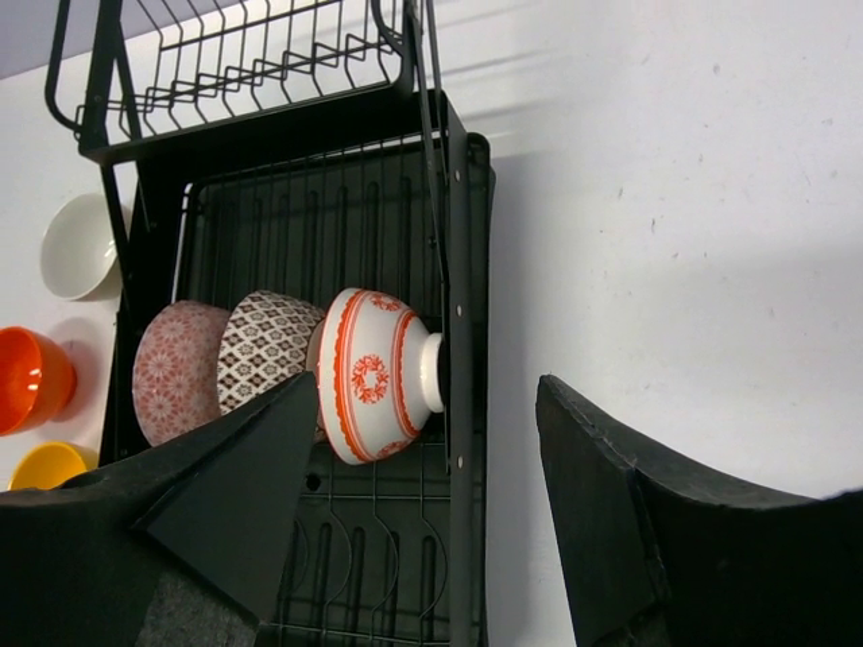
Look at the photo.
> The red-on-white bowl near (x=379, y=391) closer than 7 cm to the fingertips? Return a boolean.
False
